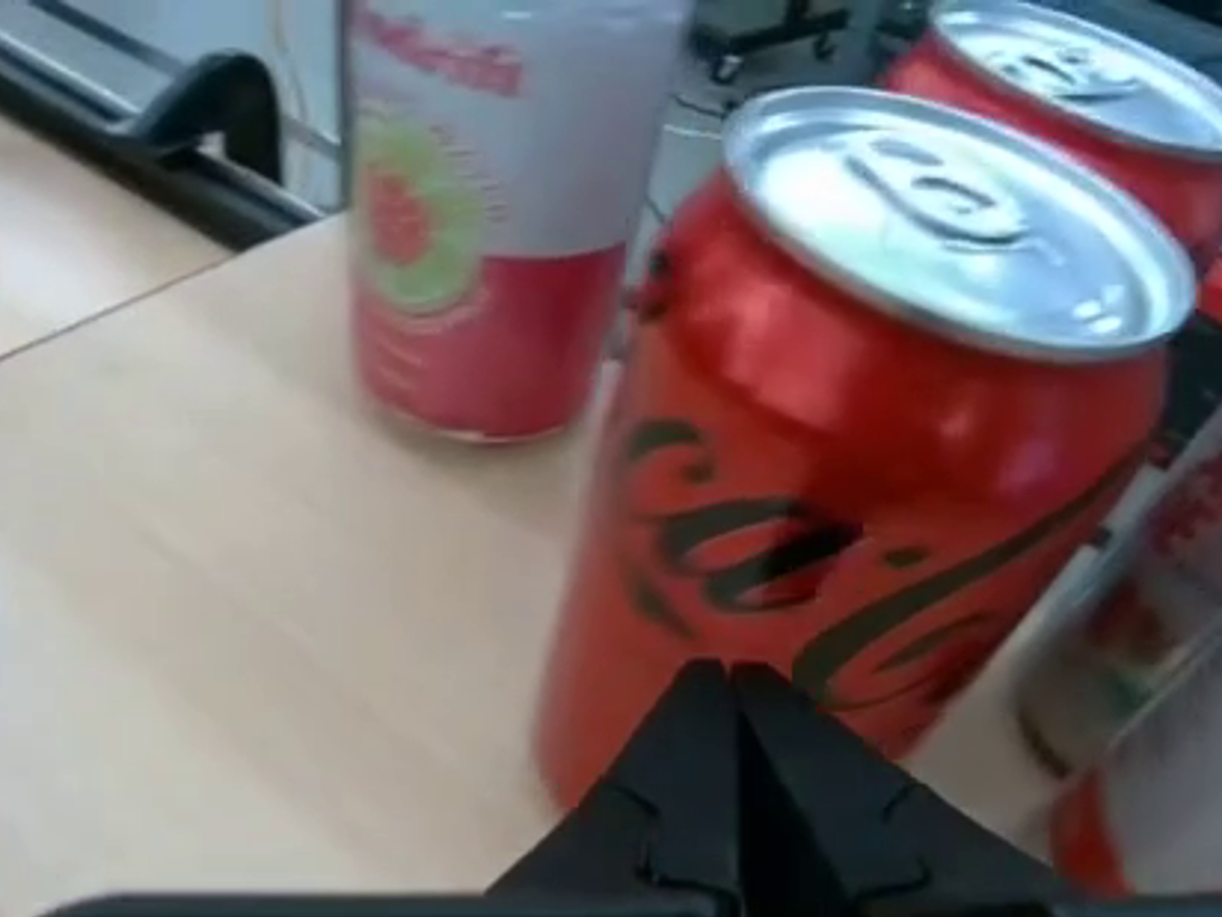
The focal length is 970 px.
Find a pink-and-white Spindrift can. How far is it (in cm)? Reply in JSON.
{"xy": [511, 87], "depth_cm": 17.1}
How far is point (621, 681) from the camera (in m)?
0.143
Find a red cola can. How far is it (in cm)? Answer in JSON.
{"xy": [917, 295], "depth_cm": 9.3}
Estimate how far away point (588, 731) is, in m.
0.157
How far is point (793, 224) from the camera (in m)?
0.097
